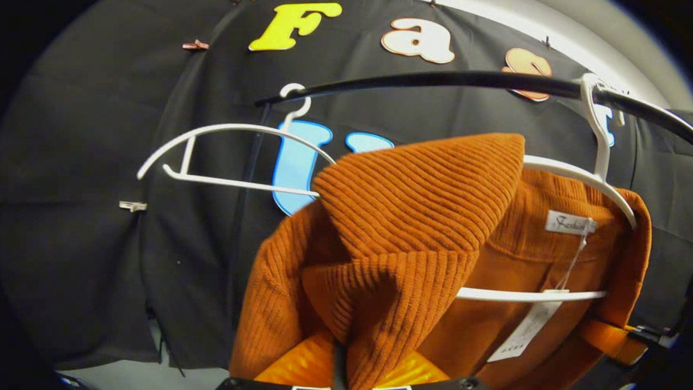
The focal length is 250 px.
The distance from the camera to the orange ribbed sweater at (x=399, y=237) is 79mm.
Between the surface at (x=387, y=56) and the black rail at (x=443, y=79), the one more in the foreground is the black rail at (x=443, y=79).
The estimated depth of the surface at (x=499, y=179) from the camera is 78mm.
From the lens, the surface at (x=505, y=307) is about 118mm away.
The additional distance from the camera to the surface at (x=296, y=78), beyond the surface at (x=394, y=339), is 609mm.
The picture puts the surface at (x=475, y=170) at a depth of 82mm.
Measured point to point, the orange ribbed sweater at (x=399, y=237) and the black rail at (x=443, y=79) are 175mm apart.
